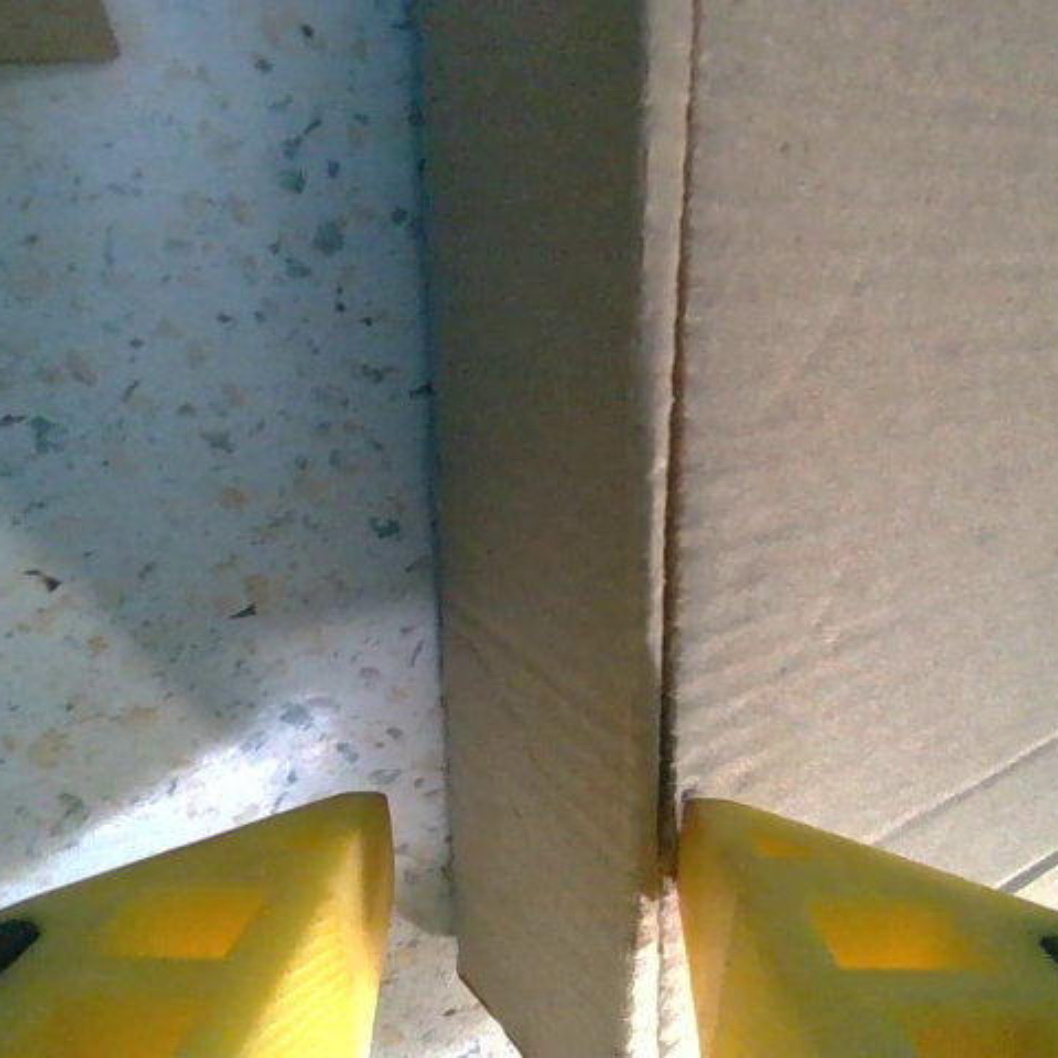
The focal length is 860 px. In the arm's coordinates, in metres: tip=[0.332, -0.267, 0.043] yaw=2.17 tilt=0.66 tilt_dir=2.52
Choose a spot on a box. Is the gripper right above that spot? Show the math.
Box: pixel (827, 296)
Where the gripper would land: (402, 731)
Error right in the picture ≈ 0.035 m
Error up in the picture ≈ 0.057 m
Picture right, in the arm's axes = (cos(yaw), sin(yaw)) = (cos(2.17), sin(2.17)) = (-0.564, 0.826)
Picture up, in the arm's axes = (-sin(yaw), cos(yaw)) = (-0.826, -0.564)
Move = error right · picture right + error up · picture up = 0.035 · (-0.564, 0.826) + 0.057 · (-0.826, -0.564) = (-0.067, -0.003) m
Target = tip + move = (0.332, -0.267) + (-0.067, -0.003) = (0.265, -0.270) m
Length of the move = √((-0.067)² + (-0.003)²) = 0.067 m
Lined up (within 0.02 m)? 0.067 ≥ 0.02, so no
